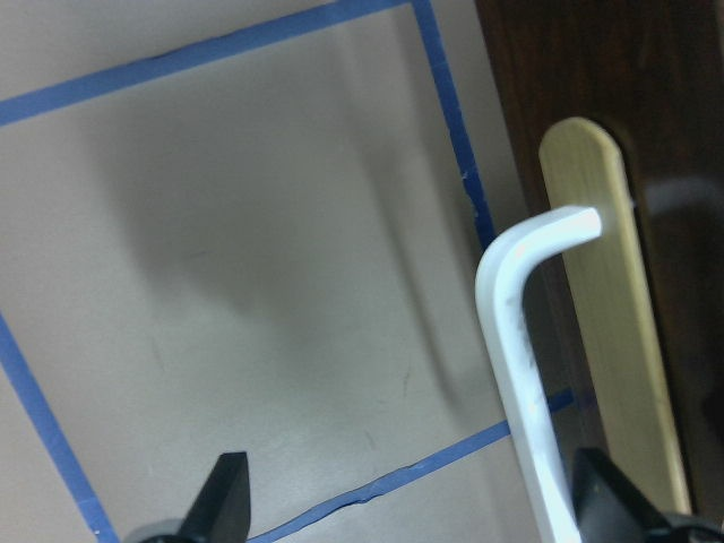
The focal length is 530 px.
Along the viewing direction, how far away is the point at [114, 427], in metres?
0.275 metres.
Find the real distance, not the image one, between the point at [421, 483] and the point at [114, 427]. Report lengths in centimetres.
17.9 centimetres.
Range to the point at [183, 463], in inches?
11.3 inches.
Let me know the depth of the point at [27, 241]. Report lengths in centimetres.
24.7 centimetres.
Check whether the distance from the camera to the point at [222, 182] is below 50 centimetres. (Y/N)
Y.
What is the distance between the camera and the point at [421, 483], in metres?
0.325 metres.
